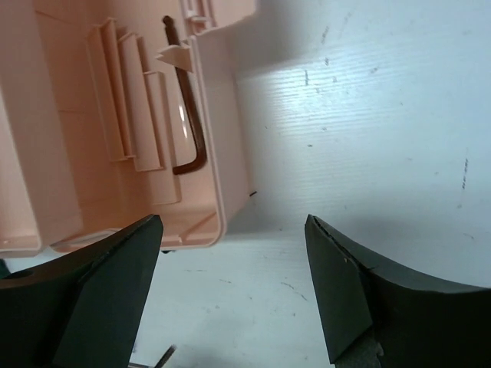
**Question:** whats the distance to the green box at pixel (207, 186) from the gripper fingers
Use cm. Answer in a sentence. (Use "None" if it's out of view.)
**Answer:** None

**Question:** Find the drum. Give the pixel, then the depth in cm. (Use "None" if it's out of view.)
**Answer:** None

